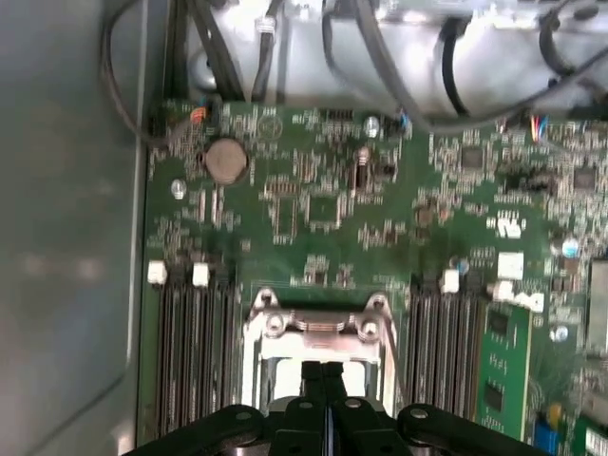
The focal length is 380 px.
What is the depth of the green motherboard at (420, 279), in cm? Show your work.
Real size ≈ 21.9 cm
Edges: (147, 272), (592, 285)
Size in the image = √((592 − 147)² + (285 − 272)²) = 445 px
Depth = focal length × real size / size in the image = 380 × 21.9 / 445 = 18.7 cm
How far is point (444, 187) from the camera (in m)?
0.189
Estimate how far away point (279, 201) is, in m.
0.188
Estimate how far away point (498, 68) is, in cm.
20.1
